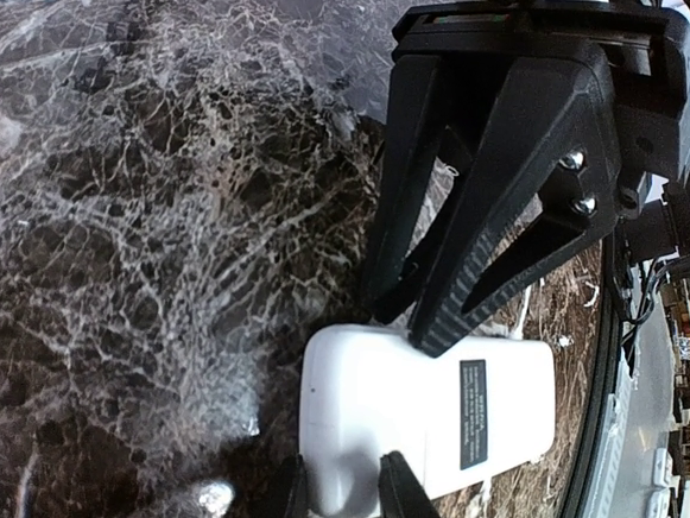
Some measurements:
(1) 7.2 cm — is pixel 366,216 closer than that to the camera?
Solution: No
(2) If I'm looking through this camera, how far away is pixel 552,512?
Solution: Relative to the camera, pixel 552,512 sits at a depth of 19 cm.
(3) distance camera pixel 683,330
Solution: The scene depth at pixel 683,330 is 306 cm.
